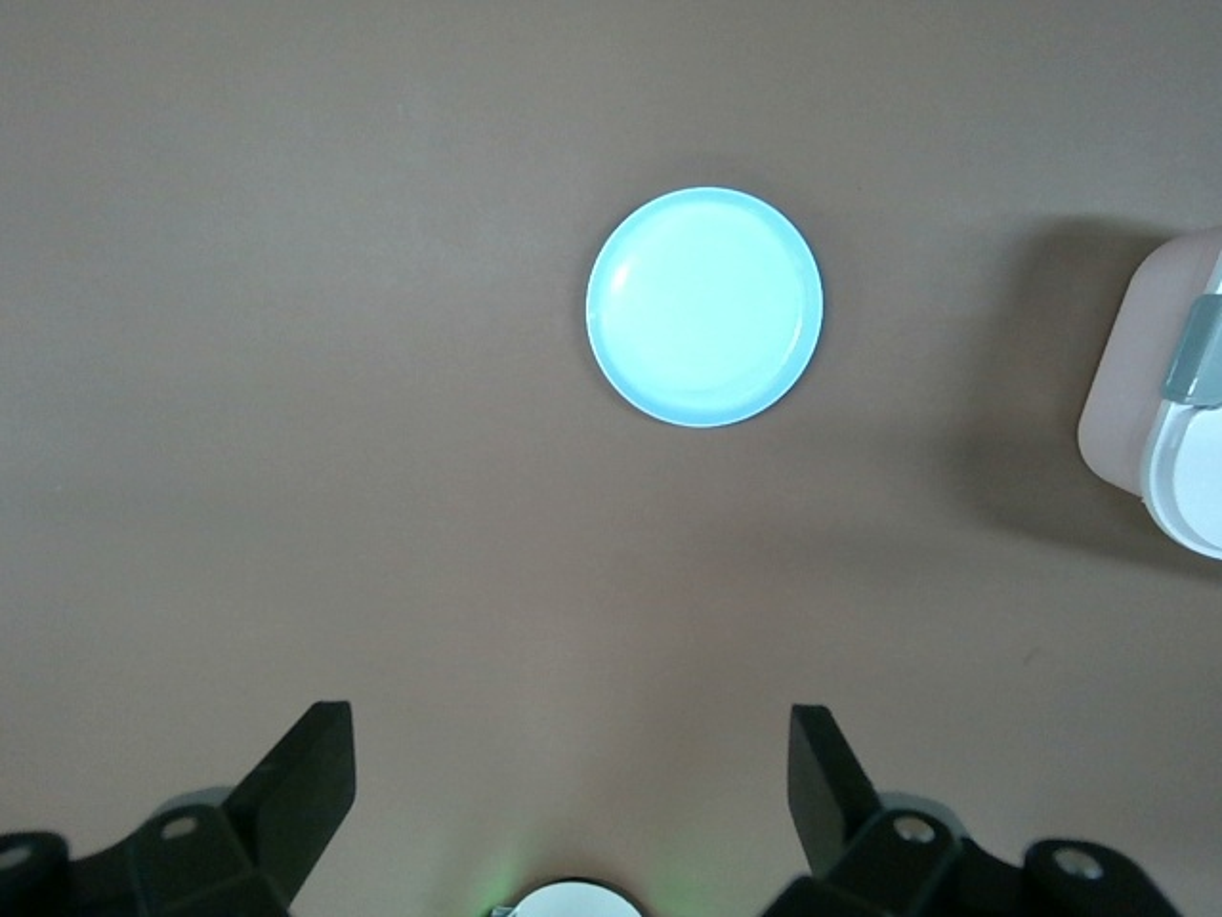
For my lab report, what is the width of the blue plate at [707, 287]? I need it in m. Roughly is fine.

The blue plate at [707, 287] measures 0.19 m across.

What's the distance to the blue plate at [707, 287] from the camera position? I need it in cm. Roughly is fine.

Seen from the camera, the blue plate at [707, 287] lies at a depth of 59 cm.

